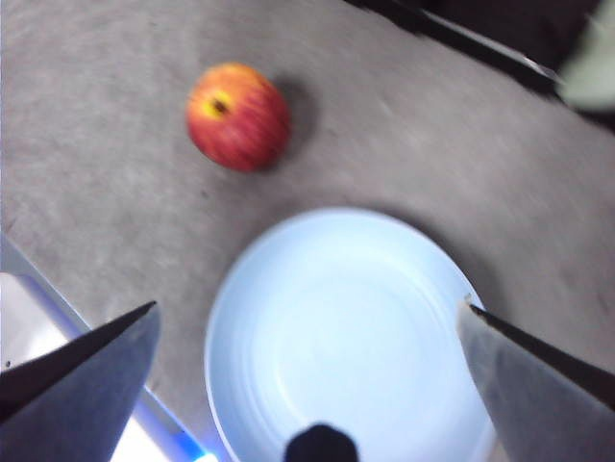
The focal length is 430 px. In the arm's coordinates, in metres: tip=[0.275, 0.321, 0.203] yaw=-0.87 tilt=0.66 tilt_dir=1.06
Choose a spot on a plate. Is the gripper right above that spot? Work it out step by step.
Plate: pixel (332, 326)
Going straight down, the gripper lands at: (381, 328)
Error right in the picture ~ -0.036 m
Error up in the picture ~ 0.000 m
Picture right, in the arm's axes = (cos(yaw), sin(yaw)) = (cos(-0.87), sin(-0.87)) = (0.645, -0.764)
Picture up, in the arm's axes = (-sin(yaw), cos(yaw)) = (0.764, 0.645)
Move = error right * picture right + error up * picture up = -0.036 * (0.645, -0.764) + 0.000 * (0.764, 0.645) = (-0.023, 0.028) m
Target = tip + move = (0.275, 0.321) + (-0.023, 0.028) = (0.252, 0.349) m
Distance to move = sqrt((-0.023)**2 + 0.028**2) = 0.036 m
Lined up (within 0.02 m)? 0.036 >= 0.02, so no
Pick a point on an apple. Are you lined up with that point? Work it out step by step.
Apple: pixel (237, 115)
Going straight down, the gripper lands at: (381, 328)
Error right in the picture ~ -0.085 m
Error up in the picture ~ 0.137 m
Picture right, in the arm's axes = (cos(yaw), sin(yaw)) = (cos(-0.87), sin(-0.87)) = (0.645, -0.764)
Picture up, in the arm's axes = (-sin(yaw), cos(yaw)) = (0.764, 0.645)
Move = error right * picture right + error up * picture up = -0.085 * (0.645, -0.764) + 0.137 * (0.764, 0.645) = (0.050, 0.153) m
Target = tip + move = (0.275, 0.321) + (0.050, 0.153) = (0.325, 0.474) m
Distance to move = sqrt(0.050**2 + 0.153**2) = 0.161 m
Lined up (within 0.02 m)? 0.161 >= 0.02, so no
